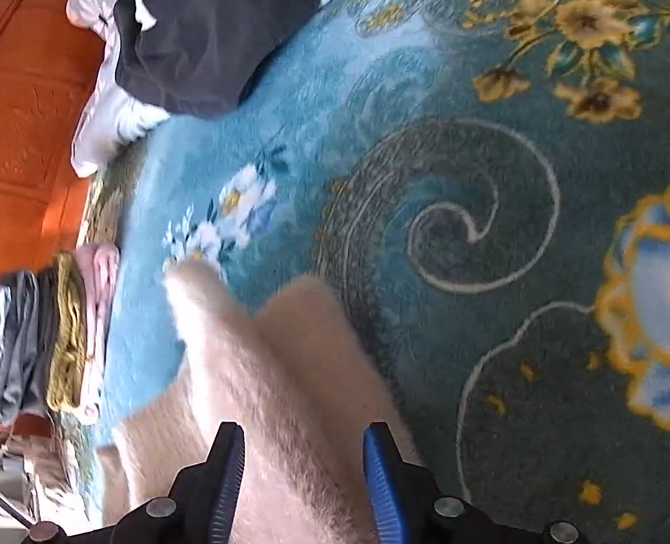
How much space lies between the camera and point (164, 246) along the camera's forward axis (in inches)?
17.86

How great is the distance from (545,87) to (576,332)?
11.6cm

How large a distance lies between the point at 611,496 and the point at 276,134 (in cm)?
32.8

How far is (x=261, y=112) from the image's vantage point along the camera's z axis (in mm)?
351

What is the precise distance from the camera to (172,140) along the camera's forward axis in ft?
1.727

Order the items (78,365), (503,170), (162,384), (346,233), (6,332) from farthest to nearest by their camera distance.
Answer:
(78,365) → (6,332) → (162,384) → (346,233) → (503,170)

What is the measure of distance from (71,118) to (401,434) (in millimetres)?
1238

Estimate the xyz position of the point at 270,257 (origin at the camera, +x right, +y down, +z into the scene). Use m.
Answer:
(-0.046, -0.011, 0.282)

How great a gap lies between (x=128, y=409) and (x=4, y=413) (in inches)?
9.67

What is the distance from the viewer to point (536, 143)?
0.159 meters

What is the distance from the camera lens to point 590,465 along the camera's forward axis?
0.361 ft

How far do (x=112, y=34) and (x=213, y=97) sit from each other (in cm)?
78.4

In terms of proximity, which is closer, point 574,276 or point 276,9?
point 574,276

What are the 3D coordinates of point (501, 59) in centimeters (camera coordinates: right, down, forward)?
(9.1, -11.8, 17.9)

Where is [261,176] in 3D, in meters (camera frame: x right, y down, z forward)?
(-0.059, -0.080, 0.318)

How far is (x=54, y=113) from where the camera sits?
88.6 centimetres

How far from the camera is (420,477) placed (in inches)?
3.38

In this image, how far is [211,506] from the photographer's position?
2.87 inches

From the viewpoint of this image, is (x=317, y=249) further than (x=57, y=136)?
No

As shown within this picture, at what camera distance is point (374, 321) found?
0.663 ft

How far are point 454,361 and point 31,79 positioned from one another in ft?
4.291

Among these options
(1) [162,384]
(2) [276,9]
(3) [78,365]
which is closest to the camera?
(2) [276,9]

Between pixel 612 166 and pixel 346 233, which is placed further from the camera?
pixel 346 233
